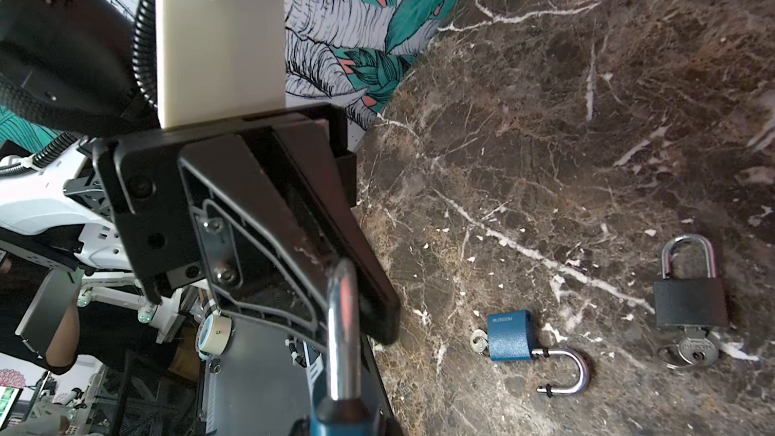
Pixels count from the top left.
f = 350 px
Q1. Which side should I shove the padlock at column 689, row 298 from, left or right, so it slides out of the frame across the closer side edge?
A1. left

Q2. Suppose the arm on whichever side of the frame is closer handles the shiny shackle at column 689, row 238. Is that the left-side arm?
A2. no

